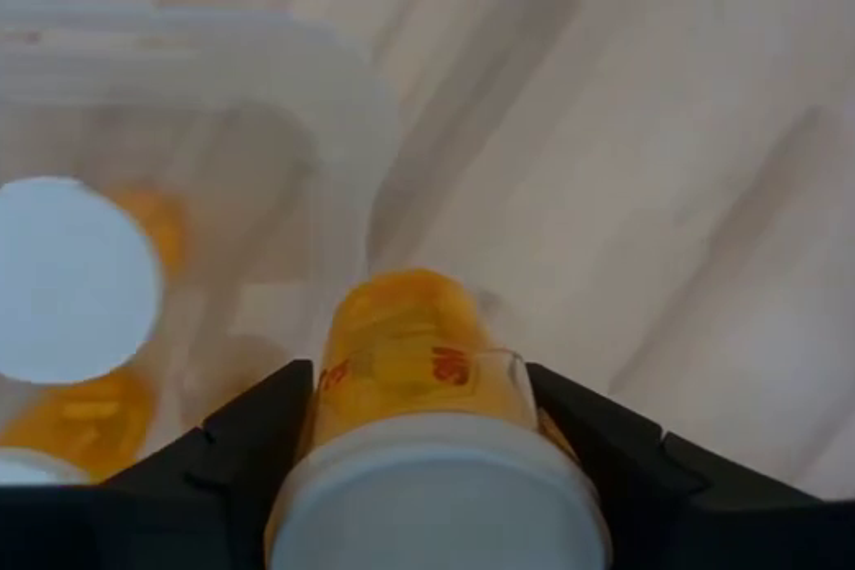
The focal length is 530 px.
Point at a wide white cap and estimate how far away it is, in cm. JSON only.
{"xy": [439, 502], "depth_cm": 6.2}
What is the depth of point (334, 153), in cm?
16.8
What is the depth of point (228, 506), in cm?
6.1
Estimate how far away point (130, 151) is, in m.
0.154
